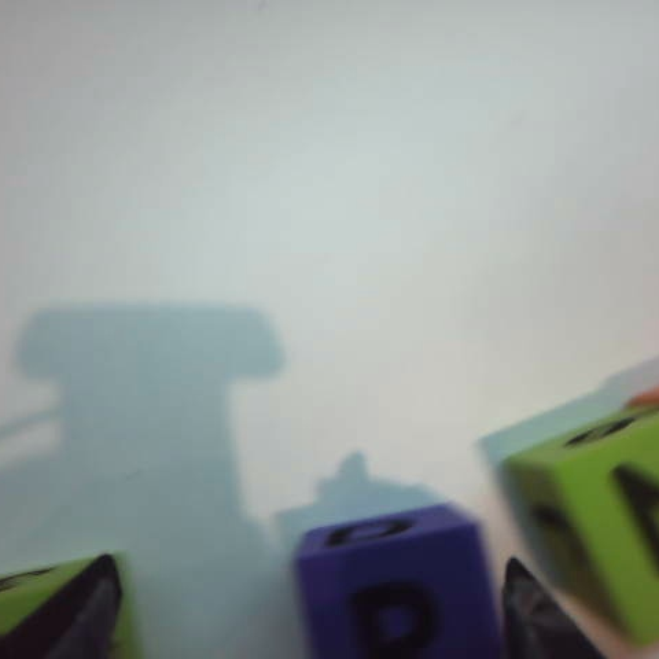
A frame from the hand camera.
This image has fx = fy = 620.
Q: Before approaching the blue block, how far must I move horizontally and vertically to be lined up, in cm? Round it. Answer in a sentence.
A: The end effector points straight at the blue block after shifting 2 centimetres to the right and 5 centimetres down.
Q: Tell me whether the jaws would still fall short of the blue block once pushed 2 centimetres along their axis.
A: yes
